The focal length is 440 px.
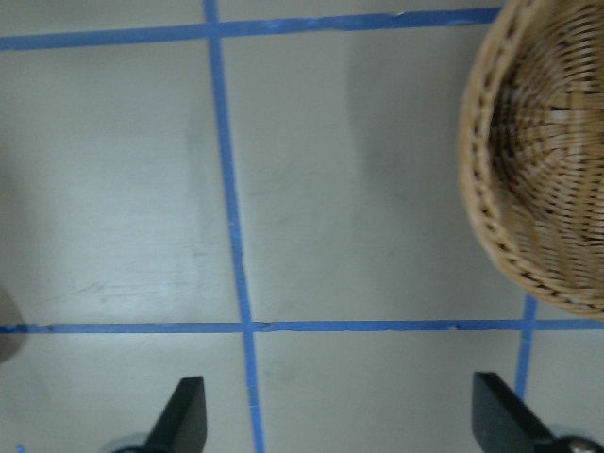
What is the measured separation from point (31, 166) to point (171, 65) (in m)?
0.14

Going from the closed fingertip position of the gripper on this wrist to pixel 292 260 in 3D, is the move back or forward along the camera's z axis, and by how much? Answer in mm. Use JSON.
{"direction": "forward", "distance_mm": 195}

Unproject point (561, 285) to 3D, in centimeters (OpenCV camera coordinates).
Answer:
(16.1, 3.6, 27.4)

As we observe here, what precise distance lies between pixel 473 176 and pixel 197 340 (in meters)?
0.26

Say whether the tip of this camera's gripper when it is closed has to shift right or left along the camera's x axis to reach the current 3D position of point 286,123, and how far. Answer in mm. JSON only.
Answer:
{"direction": "left", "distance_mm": 25}

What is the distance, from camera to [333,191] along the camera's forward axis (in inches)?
13.22

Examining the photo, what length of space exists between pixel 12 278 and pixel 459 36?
1.324ft

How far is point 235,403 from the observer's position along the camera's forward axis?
40.5 centimetres

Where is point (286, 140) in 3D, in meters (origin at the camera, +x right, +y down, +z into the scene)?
(-0.012, -0.065, 0.325)

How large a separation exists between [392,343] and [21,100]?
0.35 m

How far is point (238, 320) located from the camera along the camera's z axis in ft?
1.24

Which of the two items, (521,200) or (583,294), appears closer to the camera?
(583,294)

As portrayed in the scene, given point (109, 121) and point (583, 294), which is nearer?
point (583, 294)

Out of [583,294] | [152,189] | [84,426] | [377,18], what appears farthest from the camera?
[84,426]

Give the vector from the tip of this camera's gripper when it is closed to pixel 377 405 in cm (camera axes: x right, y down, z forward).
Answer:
(5.6, 10.4, 23.8)

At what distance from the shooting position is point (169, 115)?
1.062 ft

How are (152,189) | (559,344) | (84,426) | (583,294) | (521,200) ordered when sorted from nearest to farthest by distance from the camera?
(583,294) → (521,200) → (152,189) → (559,344) → (84,426)

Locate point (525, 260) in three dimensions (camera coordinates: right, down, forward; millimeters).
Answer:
(137, 20, 269)

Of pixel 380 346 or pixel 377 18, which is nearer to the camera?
pixel 377 18

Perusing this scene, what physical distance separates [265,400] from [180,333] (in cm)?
10.0

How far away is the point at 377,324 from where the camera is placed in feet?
1.22

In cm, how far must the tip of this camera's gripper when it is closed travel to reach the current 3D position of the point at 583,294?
20.1

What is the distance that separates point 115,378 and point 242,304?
0.15m

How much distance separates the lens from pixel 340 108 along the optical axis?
31.6 cm

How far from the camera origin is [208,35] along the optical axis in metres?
0.30

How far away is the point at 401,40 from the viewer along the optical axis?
300 mm

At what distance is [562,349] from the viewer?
1.215 feet
